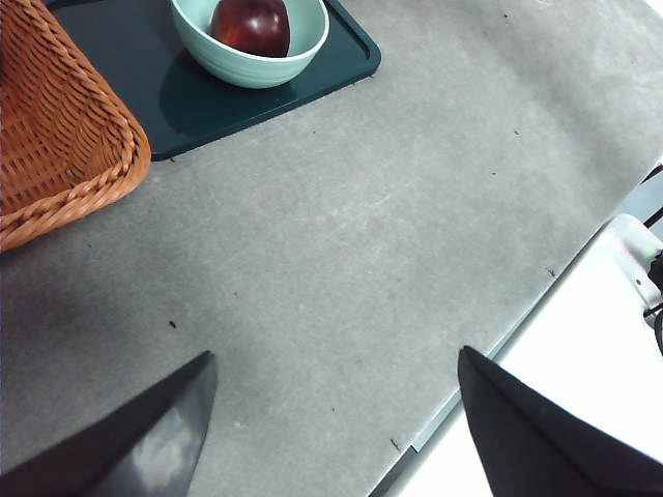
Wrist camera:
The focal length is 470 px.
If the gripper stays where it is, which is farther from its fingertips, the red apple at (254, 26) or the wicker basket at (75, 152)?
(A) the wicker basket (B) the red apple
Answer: B
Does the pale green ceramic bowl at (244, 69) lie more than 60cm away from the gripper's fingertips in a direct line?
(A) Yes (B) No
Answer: B
